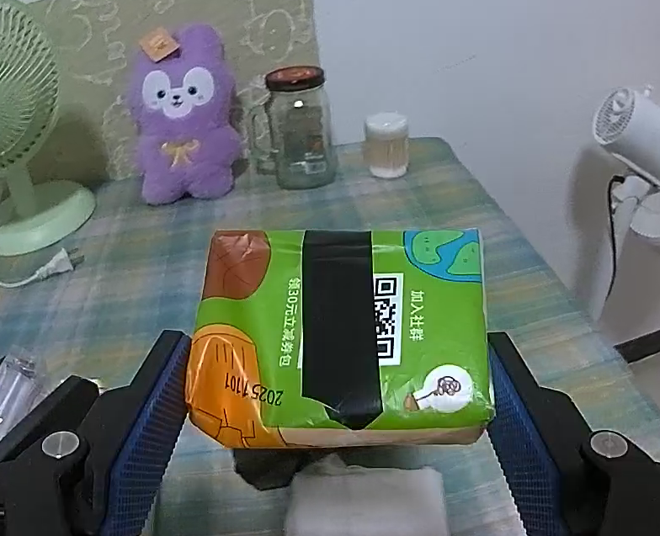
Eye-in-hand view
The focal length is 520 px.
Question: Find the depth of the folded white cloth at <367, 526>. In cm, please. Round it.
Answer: 26 centimetres

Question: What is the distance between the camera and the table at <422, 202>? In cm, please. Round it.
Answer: 59 centimetres

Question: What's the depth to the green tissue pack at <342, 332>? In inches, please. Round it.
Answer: 5 inches

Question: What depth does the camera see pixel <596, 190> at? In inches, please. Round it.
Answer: 34 inches

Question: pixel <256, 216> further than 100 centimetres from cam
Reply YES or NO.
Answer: NO

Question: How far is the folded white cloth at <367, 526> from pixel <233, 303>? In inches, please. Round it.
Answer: 8 inches

